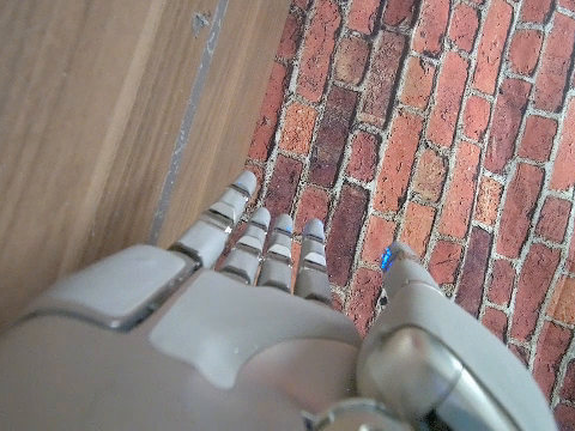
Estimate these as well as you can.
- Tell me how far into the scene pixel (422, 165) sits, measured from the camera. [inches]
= 20.1
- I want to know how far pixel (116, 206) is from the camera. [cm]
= 17.6
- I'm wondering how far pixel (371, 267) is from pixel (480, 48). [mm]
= 461
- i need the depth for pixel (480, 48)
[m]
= 0.524
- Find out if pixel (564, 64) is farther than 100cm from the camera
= no
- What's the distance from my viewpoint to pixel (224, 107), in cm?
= 31.9
